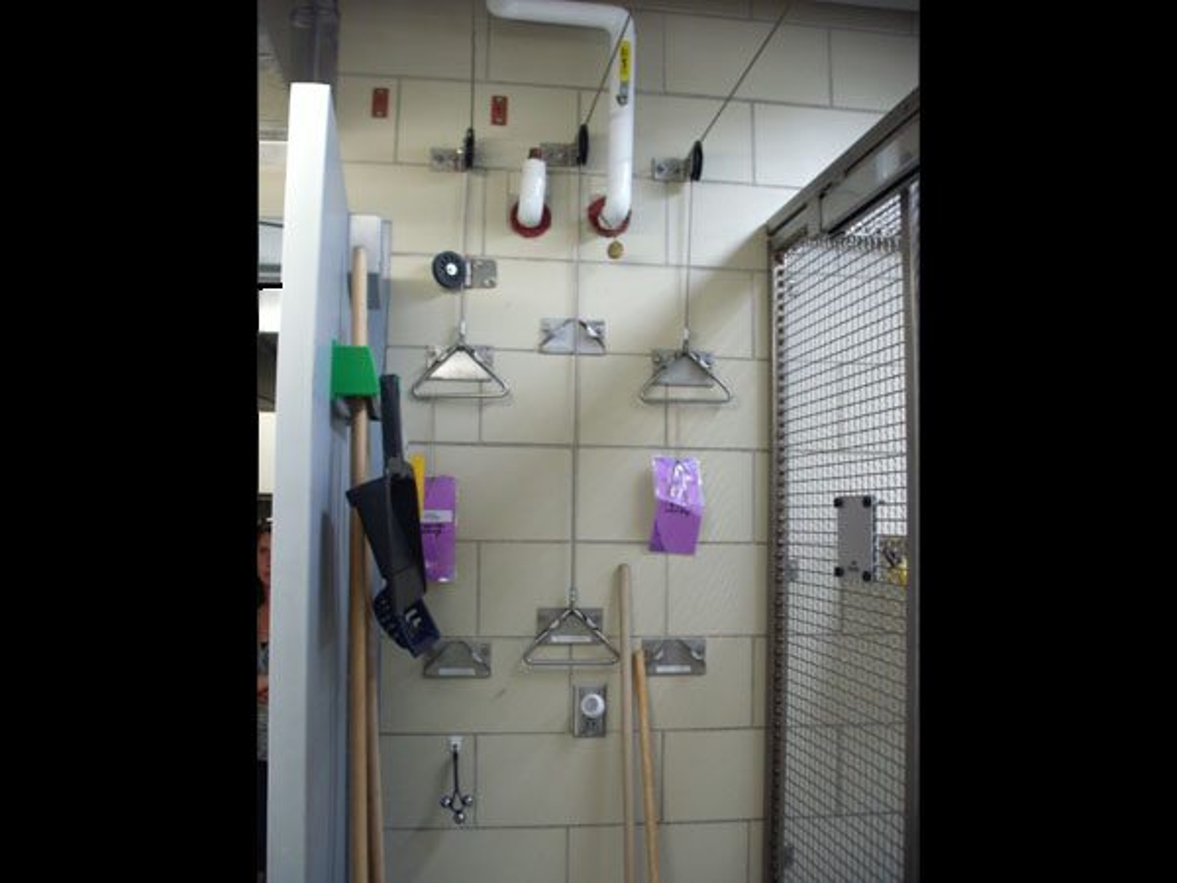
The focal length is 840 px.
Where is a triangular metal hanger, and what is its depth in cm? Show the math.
Position in the image: (589, 630)
Edge pixels: (536, 636), (618, 650)
Span in the image = sqrt((618 - 536)**2 + (650 - 636)**2) = 83 px
Physical span ~ 18.1 cm
Distance from the camera = focal length * physical span / span in the image = 840 * 18.1 / 83 = 183.2 cm
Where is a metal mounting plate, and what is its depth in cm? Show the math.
Position in the image: (856, 536)
Edge pixels: (856, 495), (864, 581)
Span in the image = sqrt((864 - 856)**2 + (581 - 495)**2) = 86 px
Physical span ~ 16.0 cm
Distance from the camera = focal length * physical span / span in the image = 840 * 16.0 / 86 = 156.3 cm
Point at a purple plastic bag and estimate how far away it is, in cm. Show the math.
Position in the image: (440, 528)
Edge pixels: (440, 475), (440, 581)
Span in the image = 581 - 475 = 106 px
Physical span ~ 22.7 cm
Distance from the camera = focal length * physical span / span in the image = 840 * 22.7 / 106 = 179.9 cm
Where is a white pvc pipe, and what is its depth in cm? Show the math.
Position in the image: (532, 193)
Edge pixels: (528, 226), (534, 157)
Span in the image = sqrt((534 - 528)**2 + (226 - 157)**2) = 69 px
Physical span ~ 14.7 cm
Distance from the camera = focal length * physical span / span in the image = 840 * 14.7 / 69 = 179.0 cm
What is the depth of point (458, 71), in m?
1.90
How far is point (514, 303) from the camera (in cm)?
188.1
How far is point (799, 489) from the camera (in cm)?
185.0
